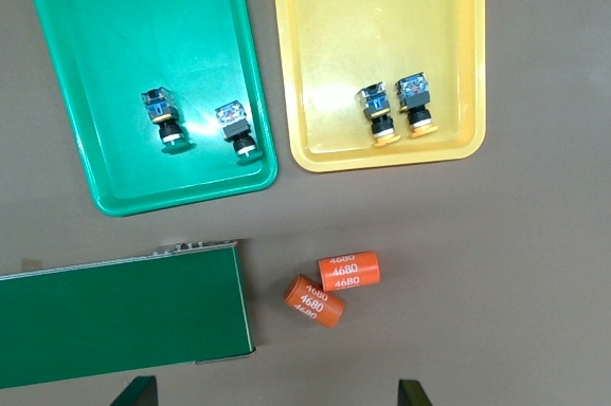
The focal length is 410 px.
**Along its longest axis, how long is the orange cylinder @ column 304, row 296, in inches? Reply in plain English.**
Looks like 3.4 inches.

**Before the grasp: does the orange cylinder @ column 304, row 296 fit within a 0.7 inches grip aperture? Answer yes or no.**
No.

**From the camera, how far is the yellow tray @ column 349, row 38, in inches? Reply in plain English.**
Roughly 21.4 inches.

